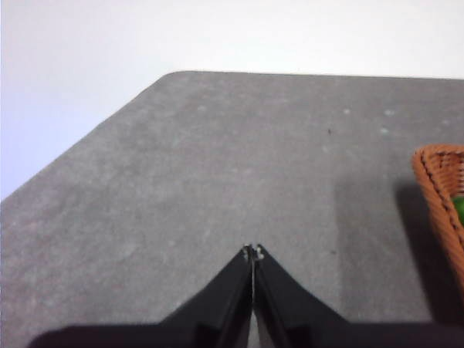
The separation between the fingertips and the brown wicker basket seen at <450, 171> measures 26.6 cm.
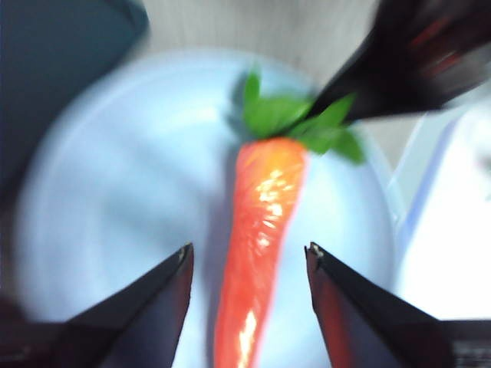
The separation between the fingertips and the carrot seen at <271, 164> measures 9.8 cm.
